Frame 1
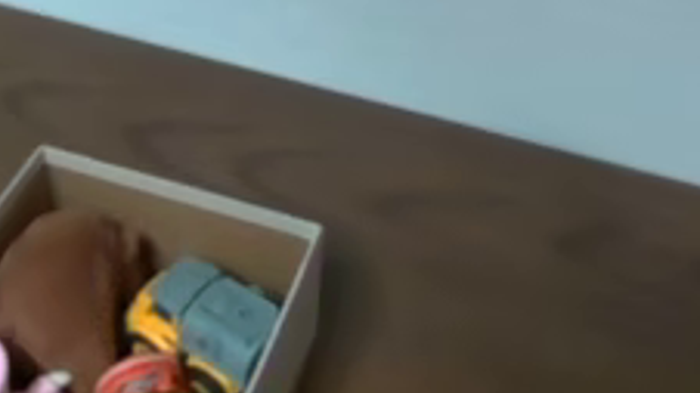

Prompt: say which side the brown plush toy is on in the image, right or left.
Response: left

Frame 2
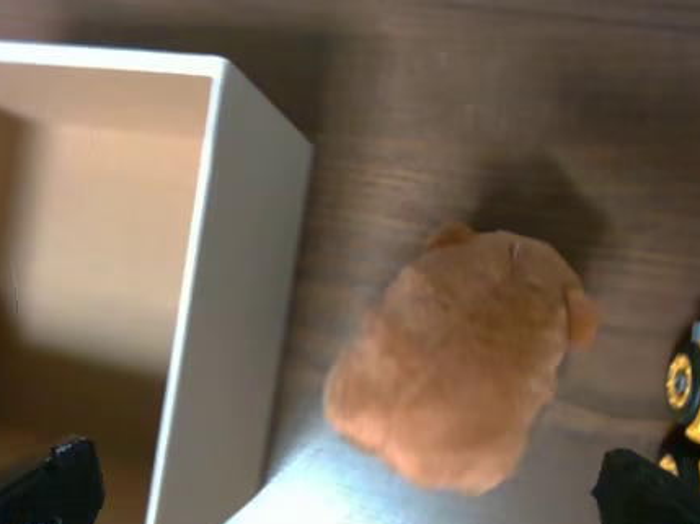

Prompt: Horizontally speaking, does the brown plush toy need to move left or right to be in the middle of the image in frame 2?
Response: left

